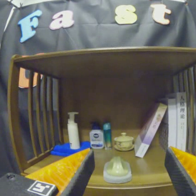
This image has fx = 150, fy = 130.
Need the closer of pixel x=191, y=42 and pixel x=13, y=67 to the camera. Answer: pixel x=13, y=67
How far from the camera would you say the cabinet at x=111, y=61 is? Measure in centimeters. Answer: 40.4
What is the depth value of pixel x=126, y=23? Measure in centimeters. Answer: 100.5
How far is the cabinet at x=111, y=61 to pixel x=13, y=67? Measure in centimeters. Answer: 30.1
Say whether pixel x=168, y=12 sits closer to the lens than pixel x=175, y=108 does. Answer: no
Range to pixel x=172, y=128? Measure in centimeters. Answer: 44.2
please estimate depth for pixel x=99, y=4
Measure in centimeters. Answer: 103.7
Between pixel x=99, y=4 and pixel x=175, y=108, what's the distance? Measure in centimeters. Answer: 115.4
